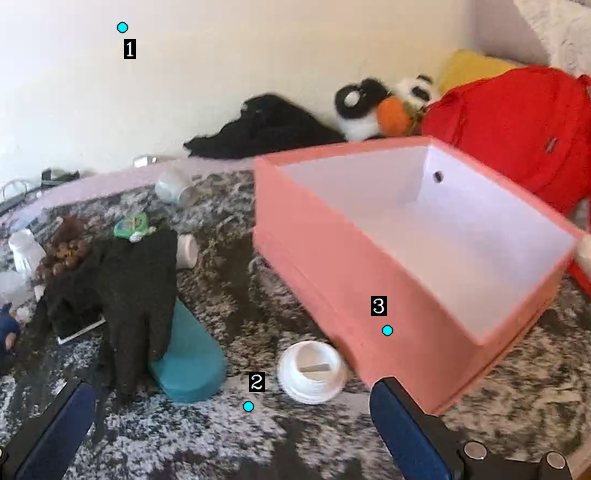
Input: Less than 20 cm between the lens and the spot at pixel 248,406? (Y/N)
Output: N
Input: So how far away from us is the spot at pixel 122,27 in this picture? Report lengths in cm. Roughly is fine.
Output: Maybe 63 cm.
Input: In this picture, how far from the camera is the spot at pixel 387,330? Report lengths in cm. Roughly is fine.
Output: Maybe 26 cm.
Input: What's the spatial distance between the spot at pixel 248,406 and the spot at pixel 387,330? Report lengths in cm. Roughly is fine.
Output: Around 14 cm, point to point.
